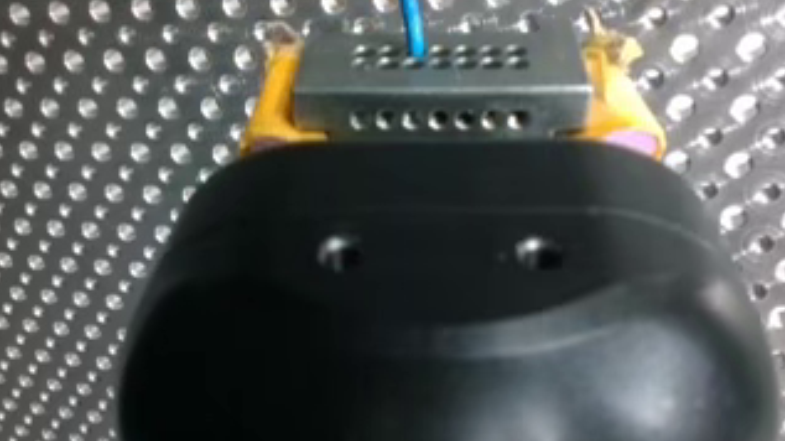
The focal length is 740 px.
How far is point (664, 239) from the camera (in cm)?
7.4
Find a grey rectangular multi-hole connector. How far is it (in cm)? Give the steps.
Position in the image: (498, 85)
Edge pixels: (294, 90), (587, 81)
Size in the image = √((587 − 294)² + (90 − 81)²) = 293 px
Physical size ≈ 4.8 cm
Depth = focal length × physical size / size in the image = 740 × 4.8 / 293 = 12.1 cm
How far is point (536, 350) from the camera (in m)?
0.063
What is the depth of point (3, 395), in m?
0.436
